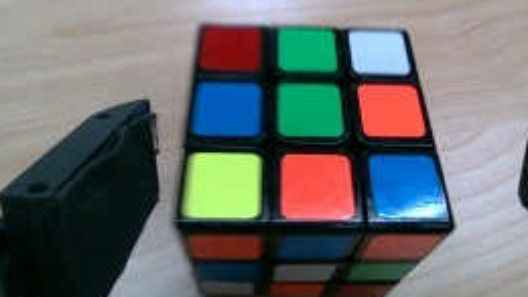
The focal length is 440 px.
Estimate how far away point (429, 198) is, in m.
0.08
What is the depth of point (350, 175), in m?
0.09
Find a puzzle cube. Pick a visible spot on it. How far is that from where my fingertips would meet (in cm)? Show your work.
Where the fingertips would meet: at (333, 123), depth ≈ 11.2 cm
Puzzle cube: at (313, 202), depth ≈ 8.7 cm
Forward = object depth - fingertip depth = 8.7 - 11.2 = -2.5 cm
Right of the fingertips ≈ -0.6 cm
Down from the fingertips ≈ 1.5 cm
Total distance = sqrt(forward^2 + right^2 + down^2) = sqrt((-2.5)^2 + (-0.6)^2 + 1.5^2) = 3.0 cm
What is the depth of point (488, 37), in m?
0.20
